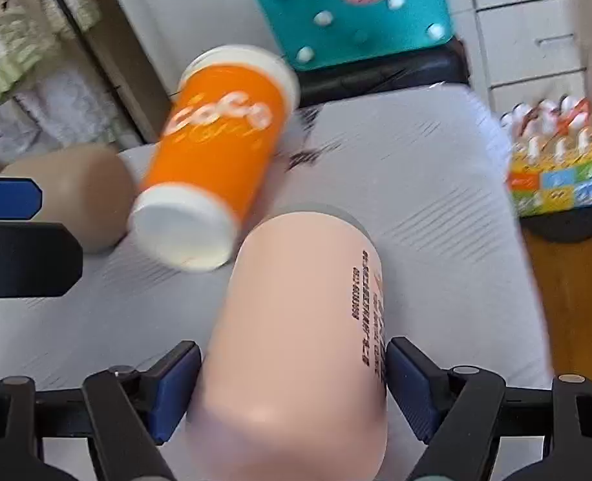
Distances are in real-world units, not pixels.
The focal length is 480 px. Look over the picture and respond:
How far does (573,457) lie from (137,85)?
131.0cm

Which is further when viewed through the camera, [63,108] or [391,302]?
[63,108]

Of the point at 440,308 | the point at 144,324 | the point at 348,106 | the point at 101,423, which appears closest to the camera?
the point at 101,423

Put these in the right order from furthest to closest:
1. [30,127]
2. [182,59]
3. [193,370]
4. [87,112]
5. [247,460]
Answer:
1. [30,127]
2. [87,112]
3. [182,59]
4. [193,370]
5. [247,460]

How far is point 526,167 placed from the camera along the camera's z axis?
957mm

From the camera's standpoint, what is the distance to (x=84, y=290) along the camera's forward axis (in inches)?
11.77

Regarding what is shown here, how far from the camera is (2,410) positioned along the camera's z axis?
0.240 feet

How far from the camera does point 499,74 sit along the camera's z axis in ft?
3.094

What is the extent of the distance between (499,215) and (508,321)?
2.58 inches

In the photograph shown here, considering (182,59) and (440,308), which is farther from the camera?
(182,59)

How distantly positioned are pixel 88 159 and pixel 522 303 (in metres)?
0.266

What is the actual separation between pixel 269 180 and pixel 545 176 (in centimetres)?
85.4

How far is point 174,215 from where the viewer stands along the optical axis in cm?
24.7

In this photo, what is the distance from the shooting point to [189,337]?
0.788ft

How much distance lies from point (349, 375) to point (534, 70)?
1038mm

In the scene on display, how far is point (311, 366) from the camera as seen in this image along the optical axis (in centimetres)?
11.8

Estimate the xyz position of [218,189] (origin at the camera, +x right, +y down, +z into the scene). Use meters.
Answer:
(-0.041, -0.027, 0.249)

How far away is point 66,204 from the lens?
286mm

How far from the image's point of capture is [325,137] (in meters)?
0.336

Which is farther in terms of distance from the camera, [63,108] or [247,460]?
[63,108]

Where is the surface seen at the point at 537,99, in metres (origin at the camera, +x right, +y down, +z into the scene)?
(0.552, -0.320, 0.971)

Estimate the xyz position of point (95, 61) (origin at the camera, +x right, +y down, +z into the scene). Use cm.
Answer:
(-35.2, -31.8, 76.0)

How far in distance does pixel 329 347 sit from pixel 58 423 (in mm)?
70
